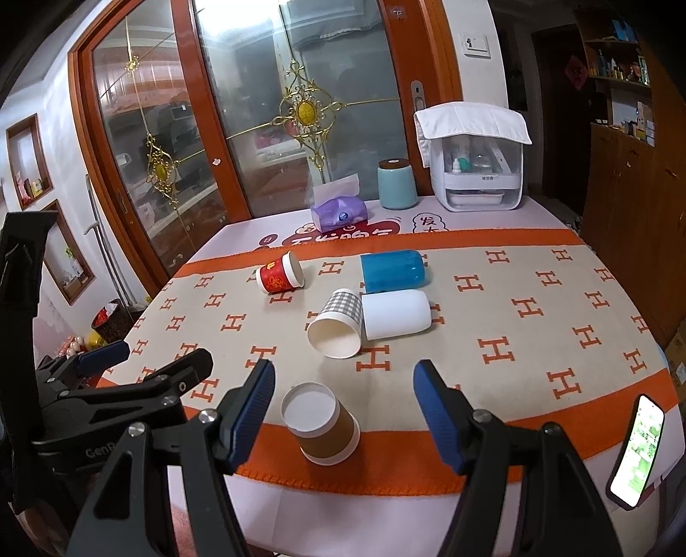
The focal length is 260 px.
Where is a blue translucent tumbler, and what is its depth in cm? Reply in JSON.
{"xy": [386, 271], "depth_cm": 41.6}
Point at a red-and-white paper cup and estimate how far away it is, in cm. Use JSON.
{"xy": [282, 275], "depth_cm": 47.0}
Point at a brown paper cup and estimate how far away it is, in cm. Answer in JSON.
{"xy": [325, 430], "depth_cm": 20.9}
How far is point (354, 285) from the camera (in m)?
0.481
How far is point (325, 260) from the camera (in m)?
0.566
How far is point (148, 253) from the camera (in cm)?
112.3
